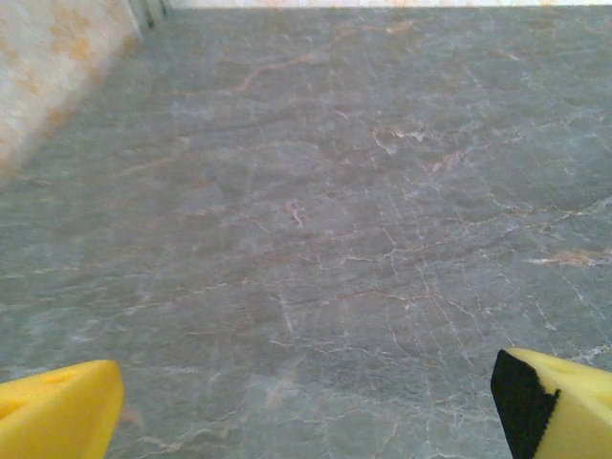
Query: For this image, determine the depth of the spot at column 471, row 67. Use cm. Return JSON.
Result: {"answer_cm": 31.6}
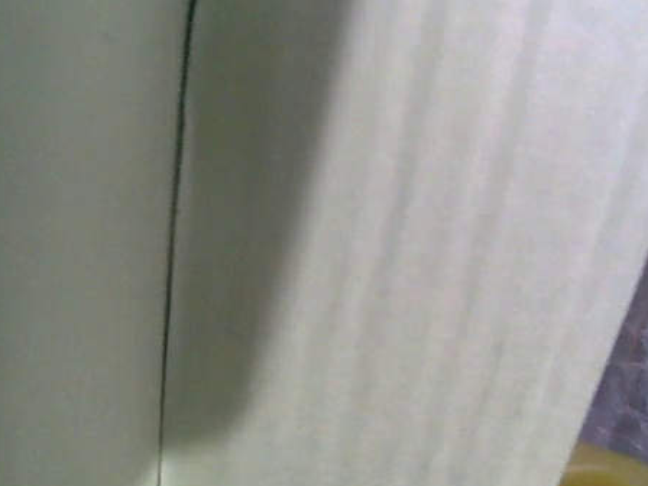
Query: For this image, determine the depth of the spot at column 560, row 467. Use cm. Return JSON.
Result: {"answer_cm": 5.8}
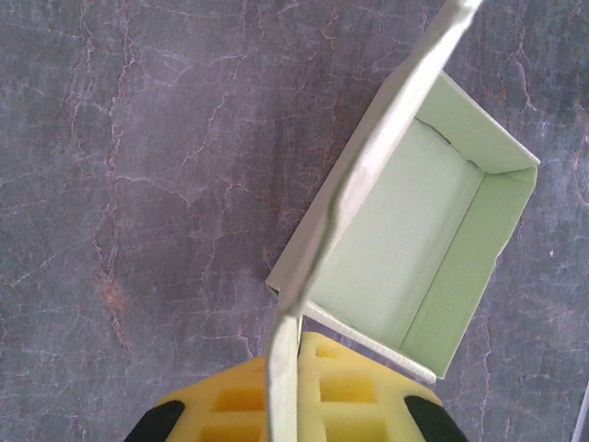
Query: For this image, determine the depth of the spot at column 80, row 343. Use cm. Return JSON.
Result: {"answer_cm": 18.3}
